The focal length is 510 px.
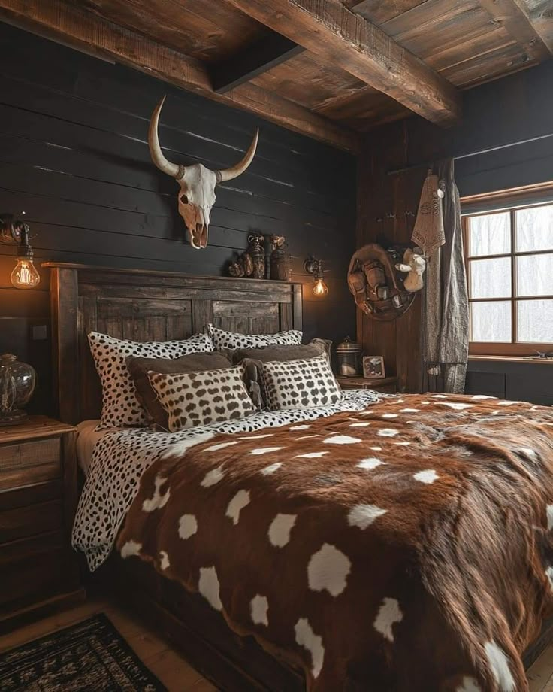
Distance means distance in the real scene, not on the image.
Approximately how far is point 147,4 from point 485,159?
2.31m

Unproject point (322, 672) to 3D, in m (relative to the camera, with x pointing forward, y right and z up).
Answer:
(1.07, 0.10, -0.68)

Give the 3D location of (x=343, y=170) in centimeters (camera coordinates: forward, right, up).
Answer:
(414, 55, 142)

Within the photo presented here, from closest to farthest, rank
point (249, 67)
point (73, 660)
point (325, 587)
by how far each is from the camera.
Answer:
point (325, 587), point (73, 660), point (249, 67)

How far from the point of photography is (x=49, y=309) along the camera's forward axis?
2.52 metres

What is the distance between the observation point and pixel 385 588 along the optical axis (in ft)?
3.49

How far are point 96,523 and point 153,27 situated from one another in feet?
7.98

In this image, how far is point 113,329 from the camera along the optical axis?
2.67m

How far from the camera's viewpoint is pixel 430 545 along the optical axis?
1126mm

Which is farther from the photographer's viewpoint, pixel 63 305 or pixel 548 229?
pixel 548 229

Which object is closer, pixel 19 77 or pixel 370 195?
pixel 19 77

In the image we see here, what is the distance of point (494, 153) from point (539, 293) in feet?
3.26

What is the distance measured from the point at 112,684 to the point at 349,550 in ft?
3.32

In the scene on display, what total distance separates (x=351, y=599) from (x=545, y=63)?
11.2ft

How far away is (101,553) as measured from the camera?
1965mm

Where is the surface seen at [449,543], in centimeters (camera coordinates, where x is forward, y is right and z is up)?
(116, 39, -45)

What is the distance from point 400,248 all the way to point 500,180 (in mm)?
824

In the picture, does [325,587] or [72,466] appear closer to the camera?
[325,587]

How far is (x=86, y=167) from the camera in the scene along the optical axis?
8.69 feet

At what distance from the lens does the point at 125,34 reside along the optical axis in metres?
2.66

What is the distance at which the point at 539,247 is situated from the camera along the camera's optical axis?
11.1 feet

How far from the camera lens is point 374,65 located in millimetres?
2725

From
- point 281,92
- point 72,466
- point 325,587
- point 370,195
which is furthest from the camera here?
point 370,195
